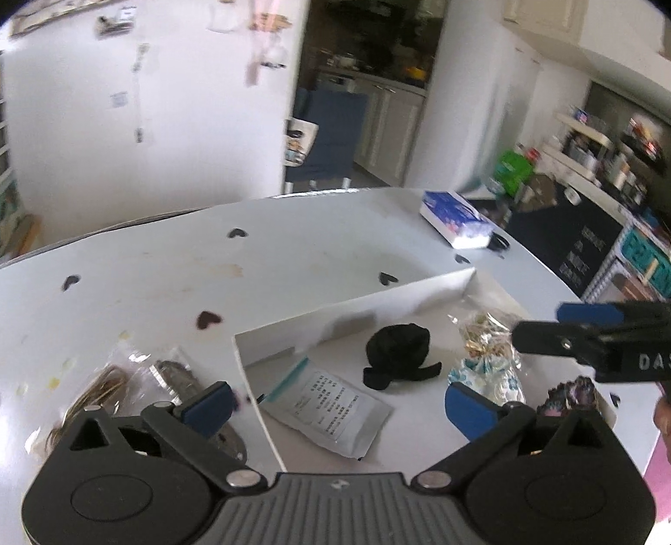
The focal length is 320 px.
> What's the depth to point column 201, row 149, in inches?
approx. 44.9 inches
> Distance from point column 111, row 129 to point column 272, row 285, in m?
approx. 1.053 metres
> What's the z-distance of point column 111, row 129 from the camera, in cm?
approx. 88.7 centimetres
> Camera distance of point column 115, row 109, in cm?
approx. 85.2 centimetres
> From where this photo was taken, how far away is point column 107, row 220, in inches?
approx. 42.3 inches
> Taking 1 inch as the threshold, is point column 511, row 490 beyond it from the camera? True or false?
true
